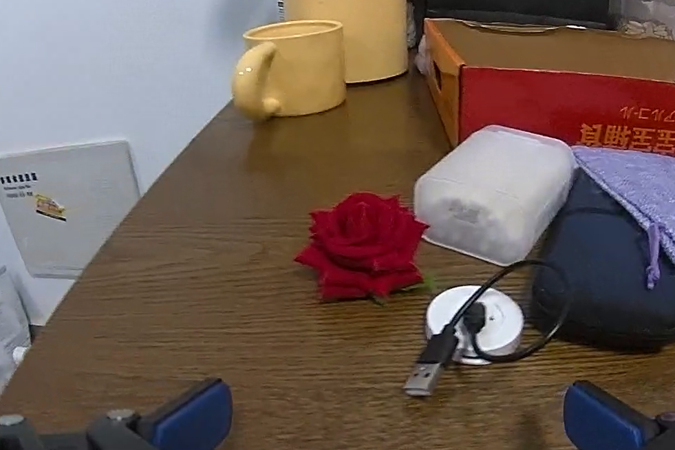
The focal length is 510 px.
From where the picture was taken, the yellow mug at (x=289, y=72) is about 41.9 centimeters away.
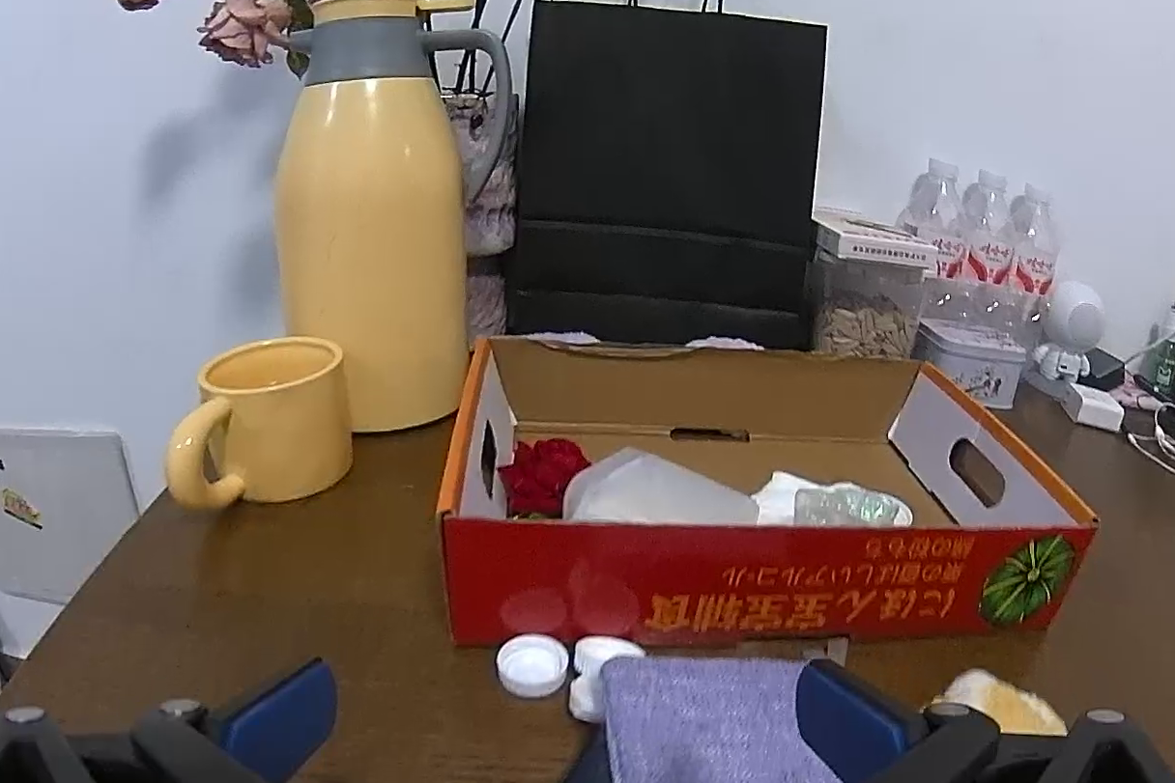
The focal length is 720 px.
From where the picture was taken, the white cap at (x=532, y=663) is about 29.7 centimeters away.
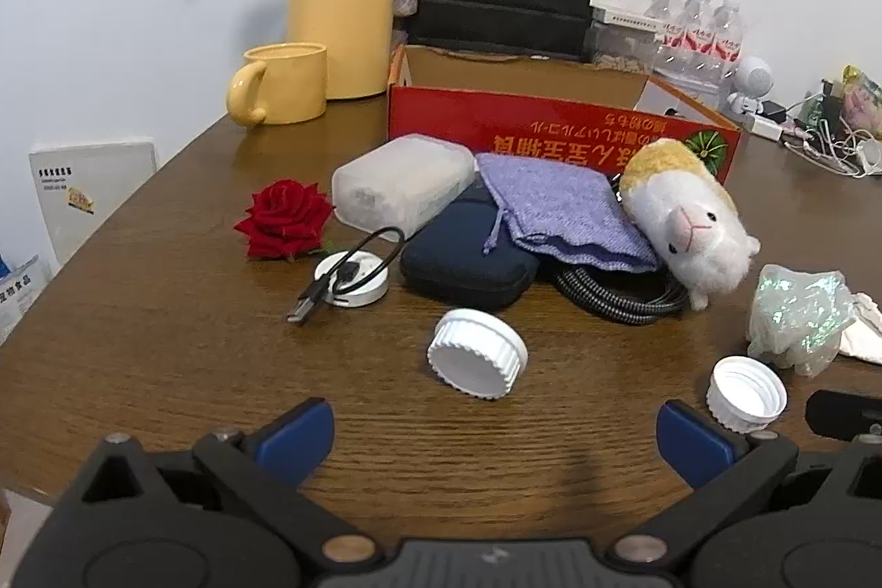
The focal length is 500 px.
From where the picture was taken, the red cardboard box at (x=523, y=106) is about 38.1 centimeters away.
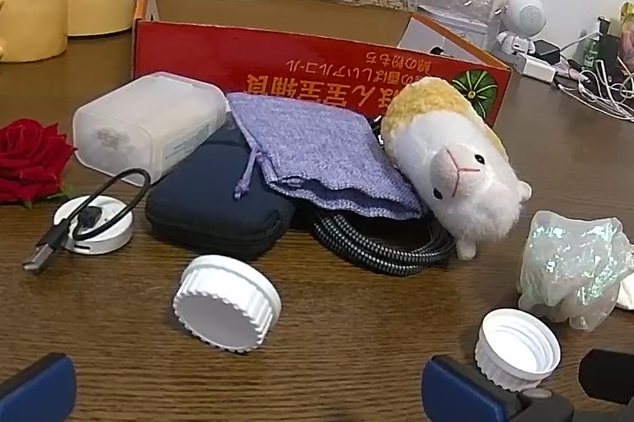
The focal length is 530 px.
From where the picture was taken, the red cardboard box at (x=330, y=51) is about 39.0 centimeters away.
